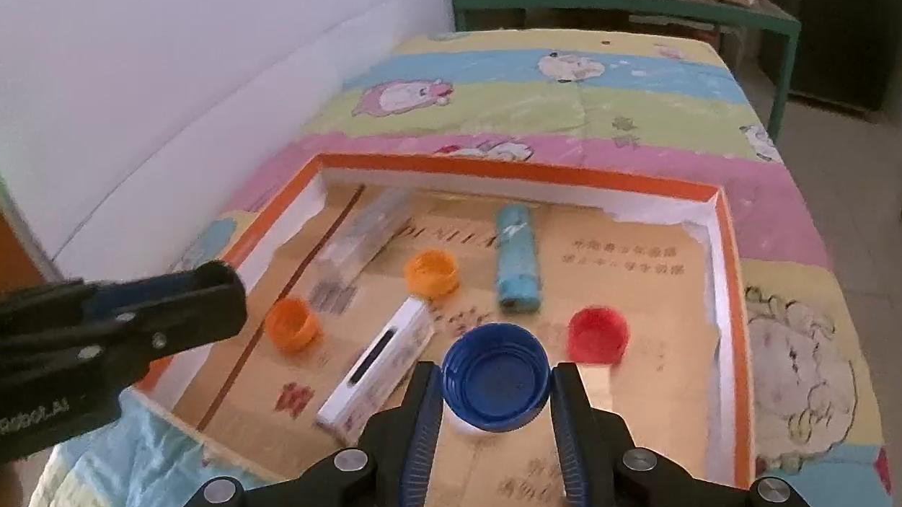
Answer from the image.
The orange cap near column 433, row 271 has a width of 0.031 m.
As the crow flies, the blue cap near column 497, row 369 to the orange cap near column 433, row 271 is 0.142 m.
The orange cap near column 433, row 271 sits 0.258 m from the camera.
